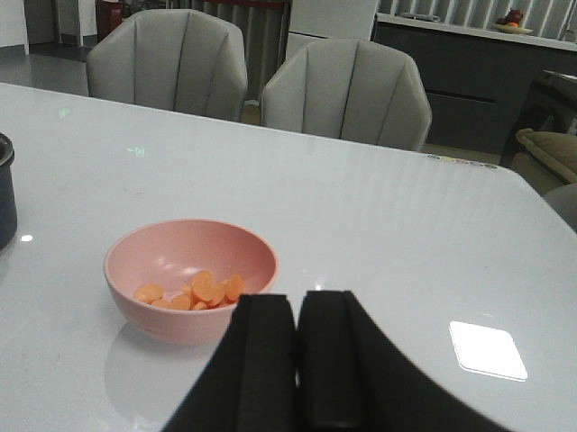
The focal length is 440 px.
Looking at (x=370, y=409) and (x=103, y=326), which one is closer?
(x=370, y=409)

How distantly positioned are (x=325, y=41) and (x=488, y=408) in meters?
1.21

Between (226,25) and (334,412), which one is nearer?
(334,412)

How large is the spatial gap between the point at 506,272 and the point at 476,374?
19.9 cm

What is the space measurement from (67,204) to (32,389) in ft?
0.90

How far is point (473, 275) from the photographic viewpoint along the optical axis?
0.51 meters

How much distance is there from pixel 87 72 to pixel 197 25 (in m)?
0.36

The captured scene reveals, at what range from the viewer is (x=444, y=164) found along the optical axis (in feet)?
2.87

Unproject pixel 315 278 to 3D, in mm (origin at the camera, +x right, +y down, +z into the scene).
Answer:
(31, 76, 461)

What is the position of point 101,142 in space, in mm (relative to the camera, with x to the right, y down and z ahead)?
(-299, -102, 724)

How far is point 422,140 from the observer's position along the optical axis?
124.7 centimetres

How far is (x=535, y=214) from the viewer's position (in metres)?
0.70

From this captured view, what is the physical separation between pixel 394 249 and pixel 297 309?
0.18m

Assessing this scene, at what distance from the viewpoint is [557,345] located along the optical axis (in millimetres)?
419

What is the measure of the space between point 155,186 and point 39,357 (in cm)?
31.4

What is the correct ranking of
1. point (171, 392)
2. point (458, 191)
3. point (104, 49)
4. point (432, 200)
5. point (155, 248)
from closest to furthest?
point (171, 392) → point (155, 248) → point (432, 200) → point (458, 191) → point (104, 49)

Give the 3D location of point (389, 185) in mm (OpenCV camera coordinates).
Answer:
(170, -33, 731)

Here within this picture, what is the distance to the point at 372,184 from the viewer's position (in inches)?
28.54

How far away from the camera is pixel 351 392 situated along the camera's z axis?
0.253 ft

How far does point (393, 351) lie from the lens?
0.280 feet

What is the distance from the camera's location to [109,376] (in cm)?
31.6

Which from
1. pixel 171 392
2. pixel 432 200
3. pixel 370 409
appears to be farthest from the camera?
pixel 432 200
